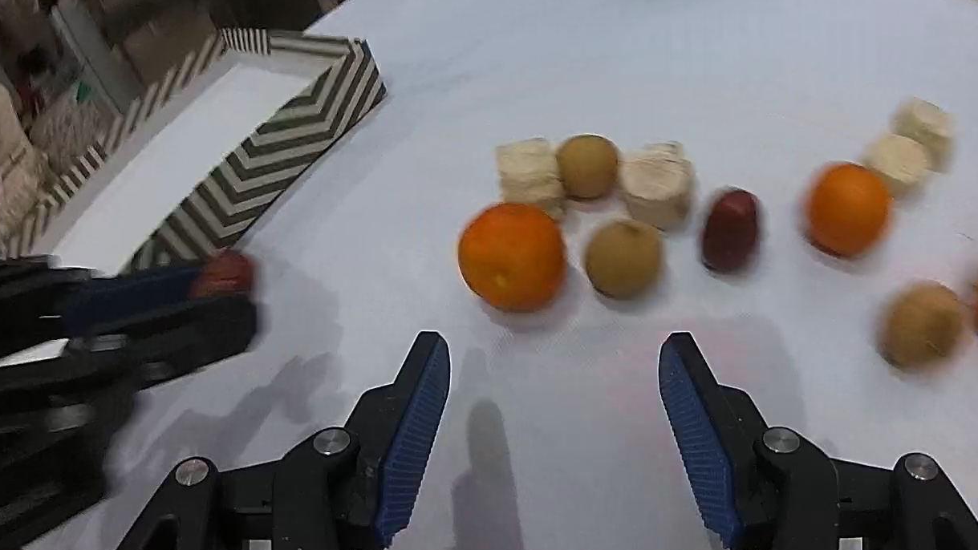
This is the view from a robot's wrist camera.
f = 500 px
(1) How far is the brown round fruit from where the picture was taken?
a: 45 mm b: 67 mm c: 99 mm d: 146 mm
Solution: d
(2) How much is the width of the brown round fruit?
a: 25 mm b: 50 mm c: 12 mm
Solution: a
